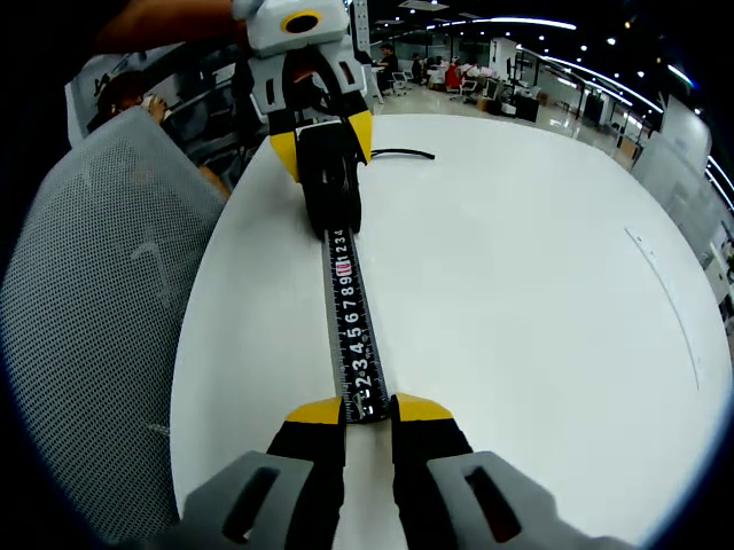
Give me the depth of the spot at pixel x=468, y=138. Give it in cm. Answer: 36.1 centimetres
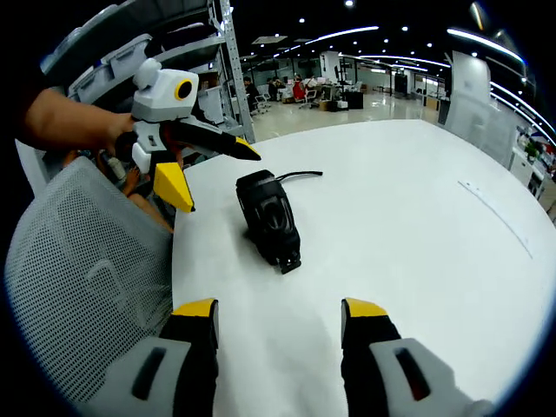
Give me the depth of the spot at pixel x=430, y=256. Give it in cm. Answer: 17.2 centimetres
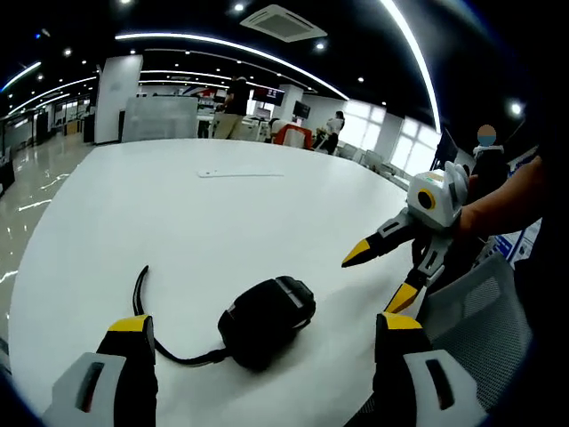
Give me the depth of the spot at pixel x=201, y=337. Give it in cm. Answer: 15.9 centimetres
